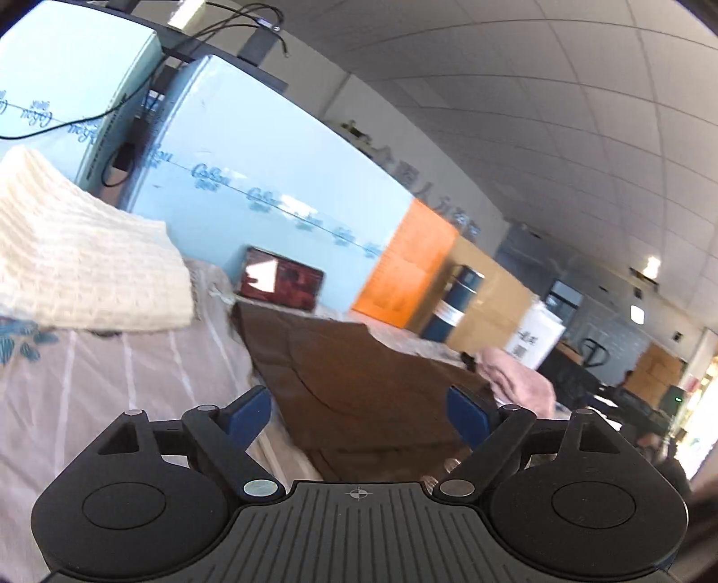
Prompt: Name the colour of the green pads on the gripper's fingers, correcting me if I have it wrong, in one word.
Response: Blue

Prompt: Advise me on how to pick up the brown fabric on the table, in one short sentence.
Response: Pinch a raised fold or edge of the fabric and lift it slowly.

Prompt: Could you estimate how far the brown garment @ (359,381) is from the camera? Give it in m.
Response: 0.38

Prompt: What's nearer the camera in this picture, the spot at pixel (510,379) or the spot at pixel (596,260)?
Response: spot at pixel (510,379)

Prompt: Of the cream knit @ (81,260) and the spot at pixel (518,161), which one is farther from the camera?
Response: spot at pixel (518,161)

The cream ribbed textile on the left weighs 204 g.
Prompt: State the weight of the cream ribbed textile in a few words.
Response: 204 g

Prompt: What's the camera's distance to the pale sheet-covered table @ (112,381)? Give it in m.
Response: 0.18

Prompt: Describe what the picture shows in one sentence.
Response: A black gripper with two fingers faces a cloth-covered table holding a folded brown fabric, a cream ribbed textile and a pink cloth, with large pale blue panels and an orange panel behind.

